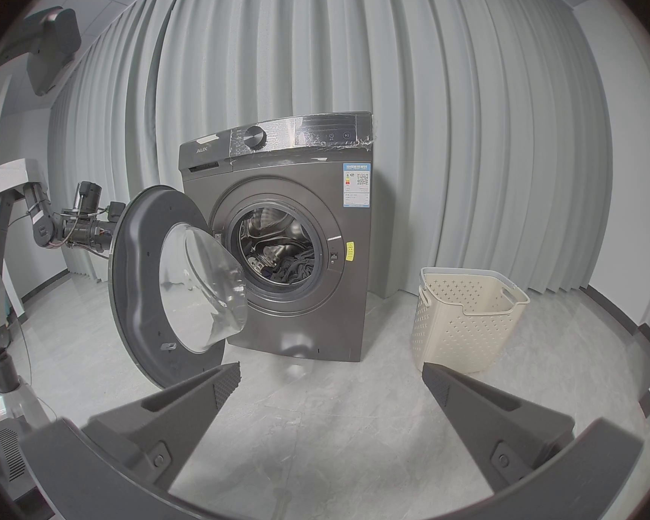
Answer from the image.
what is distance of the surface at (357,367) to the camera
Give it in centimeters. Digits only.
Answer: 71.5
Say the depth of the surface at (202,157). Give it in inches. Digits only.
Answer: 19.3
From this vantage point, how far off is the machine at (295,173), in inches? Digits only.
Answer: 19.0
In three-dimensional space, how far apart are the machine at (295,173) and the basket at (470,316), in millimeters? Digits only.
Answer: 667
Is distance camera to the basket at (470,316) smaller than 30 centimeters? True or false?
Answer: false
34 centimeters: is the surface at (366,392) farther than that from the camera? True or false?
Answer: true
